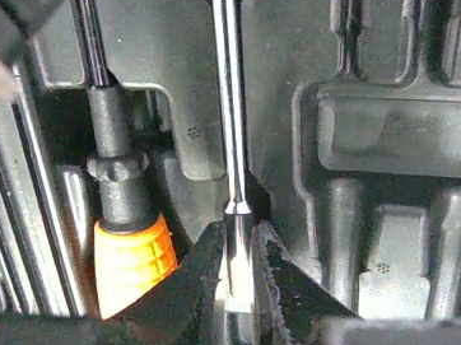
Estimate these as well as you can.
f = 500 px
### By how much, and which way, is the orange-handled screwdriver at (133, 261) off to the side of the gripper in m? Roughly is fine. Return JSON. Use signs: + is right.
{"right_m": -0.03}

